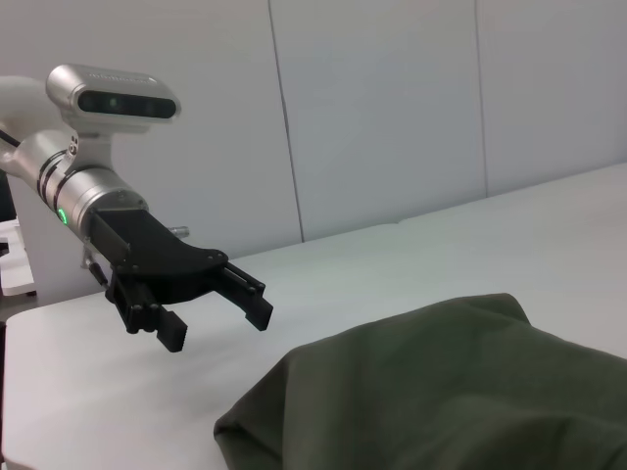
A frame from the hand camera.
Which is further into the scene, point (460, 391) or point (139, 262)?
point (139, 262)
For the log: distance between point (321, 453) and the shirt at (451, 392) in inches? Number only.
3.5
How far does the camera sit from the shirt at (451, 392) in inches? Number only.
13.5
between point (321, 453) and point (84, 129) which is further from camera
point (84, 129)
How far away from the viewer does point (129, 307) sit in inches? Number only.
17.2
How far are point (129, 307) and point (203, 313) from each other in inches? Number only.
9.3
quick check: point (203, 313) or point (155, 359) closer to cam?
point (155, 359)
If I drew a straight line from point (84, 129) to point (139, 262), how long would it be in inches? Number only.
5.6
